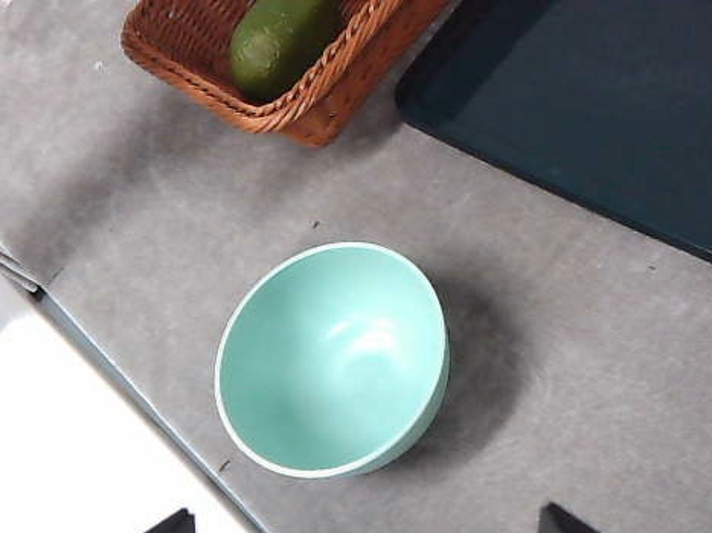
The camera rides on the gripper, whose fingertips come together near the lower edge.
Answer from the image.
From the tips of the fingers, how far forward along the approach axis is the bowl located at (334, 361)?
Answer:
253 mm
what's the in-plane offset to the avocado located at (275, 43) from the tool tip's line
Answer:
54 mm left, then 102 mm up
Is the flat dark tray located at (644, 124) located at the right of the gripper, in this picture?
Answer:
yes
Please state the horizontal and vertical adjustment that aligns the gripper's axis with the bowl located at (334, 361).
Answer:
18 mm left, then 66 mm down
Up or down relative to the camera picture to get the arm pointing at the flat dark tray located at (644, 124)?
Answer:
up
